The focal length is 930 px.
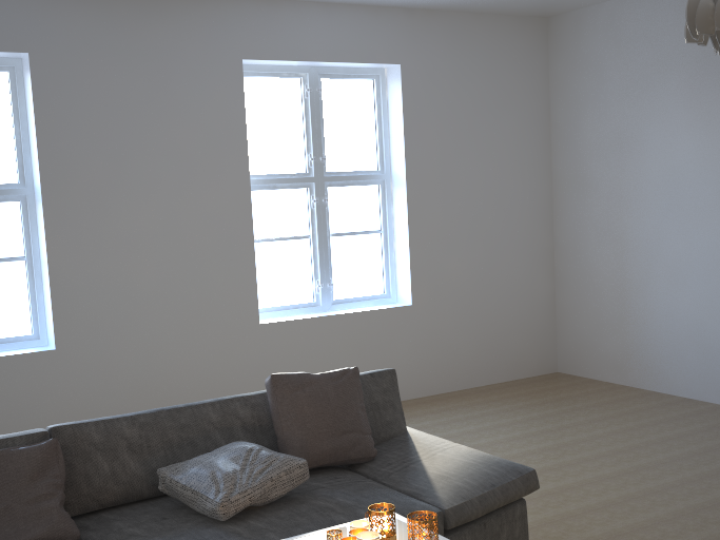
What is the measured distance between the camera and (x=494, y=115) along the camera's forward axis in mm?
7075

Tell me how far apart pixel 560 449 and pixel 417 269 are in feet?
6.42

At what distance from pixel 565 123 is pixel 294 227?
2292 millimetres

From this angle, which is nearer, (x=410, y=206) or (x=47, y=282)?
(x=47, y=282)

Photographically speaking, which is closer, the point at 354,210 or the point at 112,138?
the point at 112,138

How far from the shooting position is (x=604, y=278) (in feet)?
22.9

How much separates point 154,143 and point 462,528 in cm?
346

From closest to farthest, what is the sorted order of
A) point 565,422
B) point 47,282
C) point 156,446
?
point 156,446, point 47,282, point 565,422

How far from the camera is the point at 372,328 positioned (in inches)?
260

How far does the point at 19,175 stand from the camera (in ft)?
18.4

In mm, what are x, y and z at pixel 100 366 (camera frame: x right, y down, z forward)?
(-1569, 585, 5668)

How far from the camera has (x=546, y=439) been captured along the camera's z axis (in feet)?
18.1

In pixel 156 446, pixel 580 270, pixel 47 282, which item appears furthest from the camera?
pixel 580 270

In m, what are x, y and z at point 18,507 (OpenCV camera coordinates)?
(-1.12, 0.78, 3.06)

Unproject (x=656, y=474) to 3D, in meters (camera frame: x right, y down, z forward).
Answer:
(1.52, 1.05, 4.75)

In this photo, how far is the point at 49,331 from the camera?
5640 mm

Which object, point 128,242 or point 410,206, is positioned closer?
point 128,242

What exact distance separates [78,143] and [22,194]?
457 mm

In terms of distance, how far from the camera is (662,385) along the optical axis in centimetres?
656

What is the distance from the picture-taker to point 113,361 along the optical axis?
18.7ft

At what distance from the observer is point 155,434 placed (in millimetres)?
3486

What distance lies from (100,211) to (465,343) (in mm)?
2877

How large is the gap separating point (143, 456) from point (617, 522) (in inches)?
82.5
